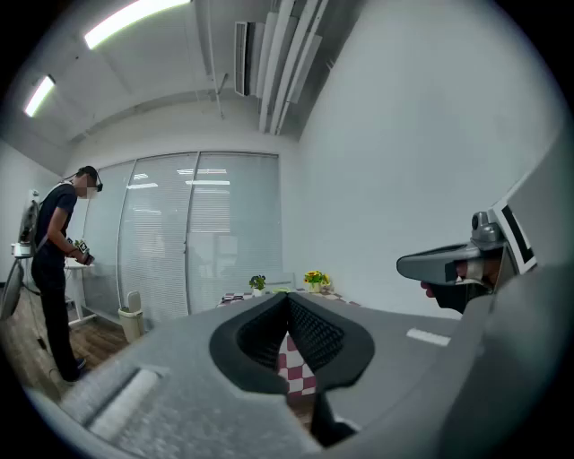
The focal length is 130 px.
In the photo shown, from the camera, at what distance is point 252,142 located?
5.416ft

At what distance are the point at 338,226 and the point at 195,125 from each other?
2389 mm

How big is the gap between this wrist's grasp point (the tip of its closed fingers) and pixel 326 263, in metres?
1.028

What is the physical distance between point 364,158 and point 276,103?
137.3cm

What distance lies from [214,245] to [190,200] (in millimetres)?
618

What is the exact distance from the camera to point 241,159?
1604 mm

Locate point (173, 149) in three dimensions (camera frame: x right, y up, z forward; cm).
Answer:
(-156.5, 109.9, 137.6)

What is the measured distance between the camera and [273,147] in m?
1.708

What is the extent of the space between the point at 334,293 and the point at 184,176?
2040 millimetres

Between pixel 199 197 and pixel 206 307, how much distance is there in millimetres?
1261

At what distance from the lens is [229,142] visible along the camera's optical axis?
1577mm

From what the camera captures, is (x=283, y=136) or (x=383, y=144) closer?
(x=383, y=144)

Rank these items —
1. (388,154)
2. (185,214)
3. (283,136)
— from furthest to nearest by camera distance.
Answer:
(283,136) → (185,214) → (388,154)

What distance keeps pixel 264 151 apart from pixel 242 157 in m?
0.294

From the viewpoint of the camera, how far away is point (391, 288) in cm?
48.8

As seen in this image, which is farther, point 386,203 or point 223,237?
point 223,237

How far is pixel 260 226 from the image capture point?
5.003 ft

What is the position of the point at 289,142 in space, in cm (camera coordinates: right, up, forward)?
(2.8, 127.5, 178.7)

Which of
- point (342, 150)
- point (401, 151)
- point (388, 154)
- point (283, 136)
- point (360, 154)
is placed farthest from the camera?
point (283, 136)

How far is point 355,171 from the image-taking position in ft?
2.432

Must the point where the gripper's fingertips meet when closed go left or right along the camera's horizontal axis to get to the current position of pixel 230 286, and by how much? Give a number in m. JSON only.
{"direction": "left", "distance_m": 0.629}

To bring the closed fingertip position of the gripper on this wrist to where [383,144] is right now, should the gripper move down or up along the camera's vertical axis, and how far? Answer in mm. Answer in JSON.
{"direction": "up", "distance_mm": 470}

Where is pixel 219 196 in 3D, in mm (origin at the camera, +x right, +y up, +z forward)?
(-796, 377, 1467)

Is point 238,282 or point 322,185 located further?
point 238,282

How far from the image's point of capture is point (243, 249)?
144.1cm

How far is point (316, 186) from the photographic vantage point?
4.186 ft

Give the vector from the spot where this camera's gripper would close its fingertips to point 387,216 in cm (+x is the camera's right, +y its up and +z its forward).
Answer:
(45.3, 11.0, 42.7)
